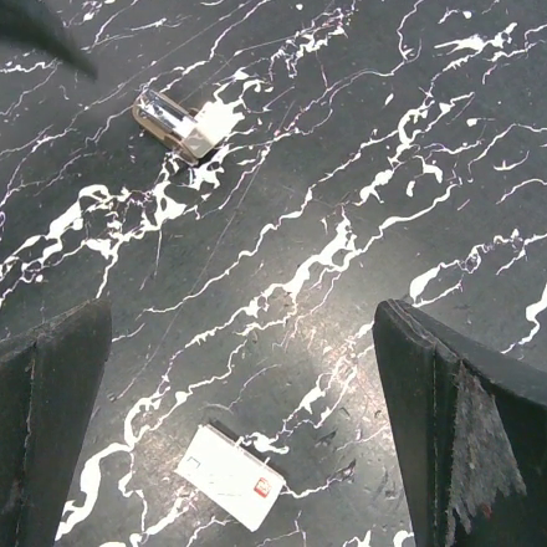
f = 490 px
How long do you think the small whitish-grey staple box is? (Unit: m) Tell me briefly.

Best guess, 0.054 m.

How much jaw opening does the small whitish-grey staple box require? (Unit: m) Tell me briefly.

Maybe 0.031 m.

